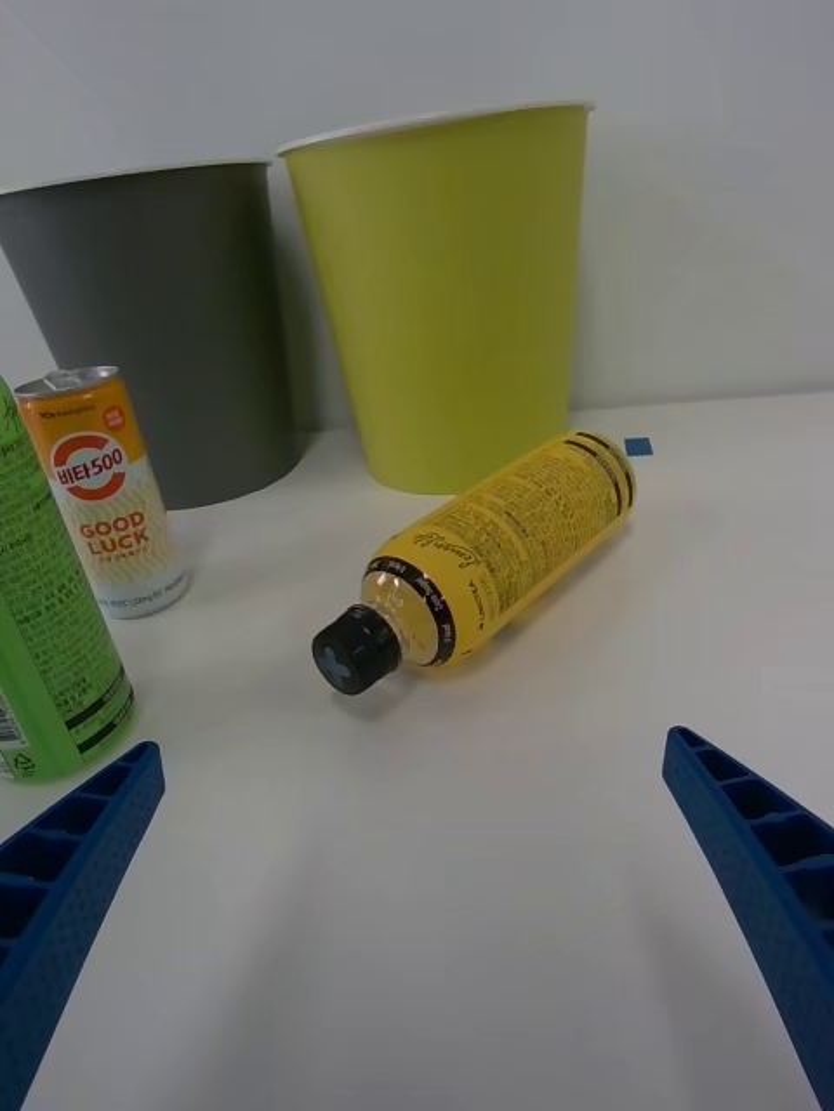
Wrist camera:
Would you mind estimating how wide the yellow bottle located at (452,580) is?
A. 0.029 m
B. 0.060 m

B

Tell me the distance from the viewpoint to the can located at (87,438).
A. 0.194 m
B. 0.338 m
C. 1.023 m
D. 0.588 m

B

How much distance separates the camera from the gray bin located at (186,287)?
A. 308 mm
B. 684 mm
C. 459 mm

C

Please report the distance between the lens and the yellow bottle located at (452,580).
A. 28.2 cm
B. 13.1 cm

A

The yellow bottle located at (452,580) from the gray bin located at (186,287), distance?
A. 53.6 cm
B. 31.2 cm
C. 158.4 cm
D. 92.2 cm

B

